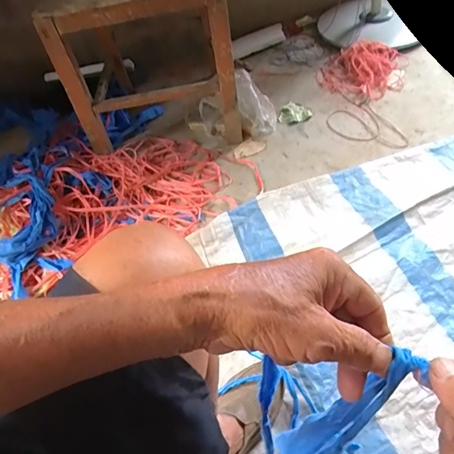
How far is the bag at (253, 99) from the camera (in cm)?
128.2
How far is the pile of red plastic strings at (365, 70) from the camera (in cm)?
143.3
